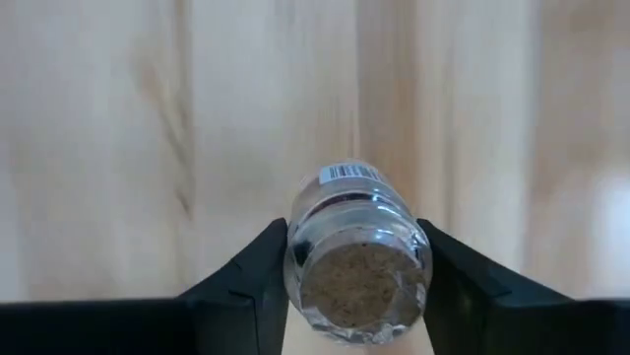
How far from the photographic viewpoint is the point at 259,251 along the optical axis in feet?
0.264

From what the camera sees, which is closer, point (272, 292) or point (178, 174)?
point (272, 292)

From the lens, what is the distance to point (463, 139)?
15.9 centimetres

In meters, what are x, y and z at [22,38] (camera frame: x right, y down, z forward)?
(-0.136, -0.064, 0.145)

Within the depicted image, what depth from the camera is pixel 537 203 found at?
0.165 metres

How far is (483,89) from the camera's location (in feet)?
0.509

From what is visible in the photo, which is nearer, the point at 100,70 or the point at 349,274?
the point at 349,274

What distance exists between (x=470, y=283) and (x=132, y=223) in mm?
156

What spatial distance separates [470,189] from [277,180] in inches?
3.85

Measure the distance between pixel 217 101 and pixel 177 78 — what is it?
0.82 inches

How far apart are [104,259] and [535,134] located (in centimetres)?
22.7

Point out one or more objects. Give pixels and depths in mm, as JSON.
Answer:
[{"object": "jar", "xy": [356, 258], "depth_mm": 72}]

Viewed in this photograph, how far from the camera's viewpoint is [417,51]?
0.497 ft

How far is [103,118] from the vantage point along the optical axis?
151 mm

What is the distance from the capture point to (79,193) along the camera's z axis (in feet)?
0.512

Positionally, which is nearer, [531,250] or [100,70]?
[100,70]

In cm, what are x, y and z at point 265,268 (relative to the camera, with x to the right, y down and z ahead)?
(-1.2, 2.0, 7.1)

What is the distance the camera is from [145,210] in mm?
159
